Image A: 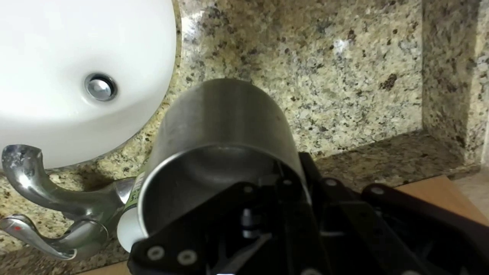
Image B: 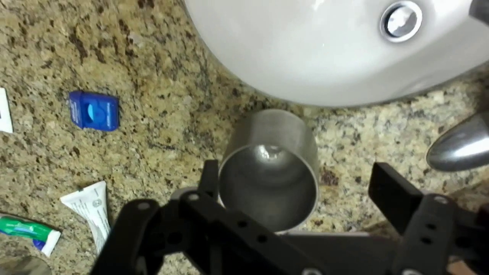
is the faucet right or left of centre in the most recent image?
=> right
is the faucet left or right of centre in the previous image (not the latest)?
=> left
